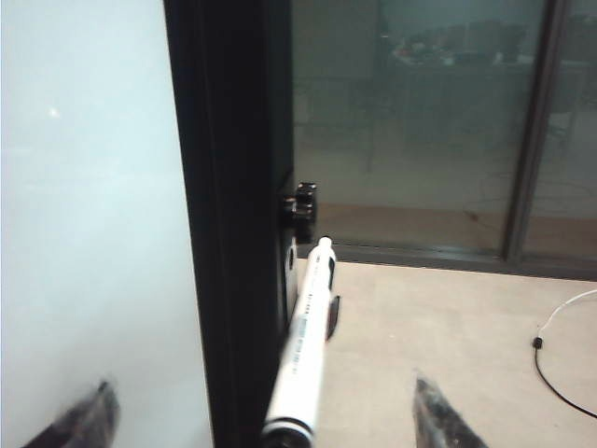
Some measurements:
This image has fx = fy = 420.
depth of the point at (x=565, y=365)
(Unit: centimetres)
It's about 143.6 centimetres away.

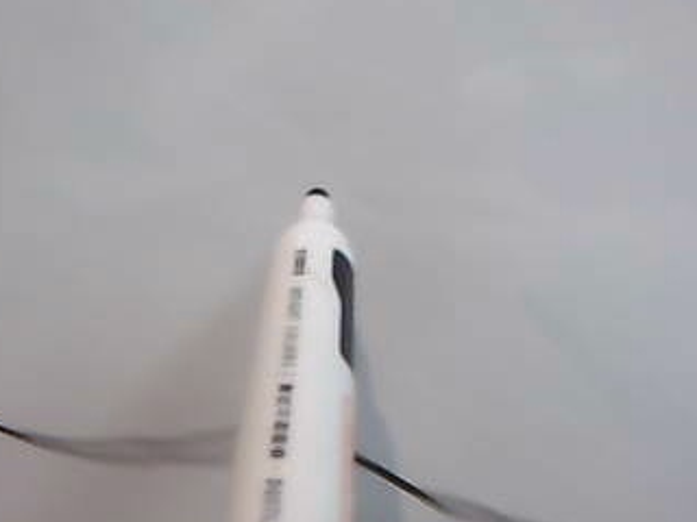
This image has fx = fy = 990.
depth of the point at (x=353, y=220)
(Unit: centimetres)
It's about 23.1 centimetres away.

